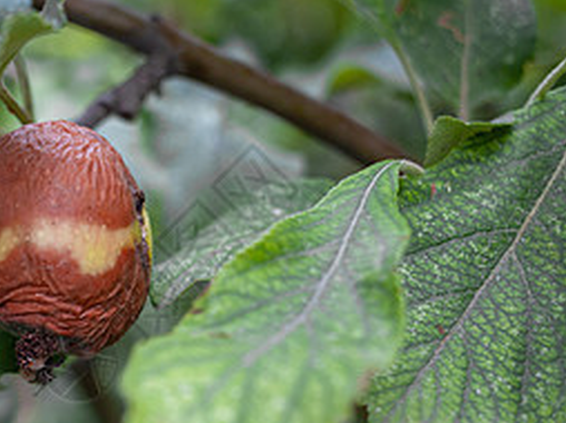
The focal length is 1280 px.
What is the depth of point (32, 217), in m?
0.243
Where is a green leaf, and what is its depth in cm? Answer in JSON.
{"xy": [520, 274], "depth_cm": 24.9}
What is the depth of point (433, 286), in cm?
24.7
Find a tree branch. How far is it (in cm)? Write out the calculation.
Position in the image: (130, 92)
Opposite edges: (79, 123), (177, 58)
Span in pixels = sqrt((177 - 79)^2 + (123 - 58)^2) = 118 px
Actual span: about 2.8 cm
Depth = focal length * actual span / span in pixels = 1280 * 2.8 / 118 = 30.4 cm
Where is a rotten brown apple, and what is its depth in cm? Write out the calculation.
Position in the image: (56, 243)
Opposite edges: (41, 123), (50, 379)
Span in pixels = sqrt((50 - 41)^2 + (379 - 123)^2) = 256 px
Actual span: about 4.9 cm
Depth = focal length * actual span / span in pixels = 1280 * 4.9 / 256 = 24.5 cm
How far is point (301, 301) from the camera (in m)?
0.219
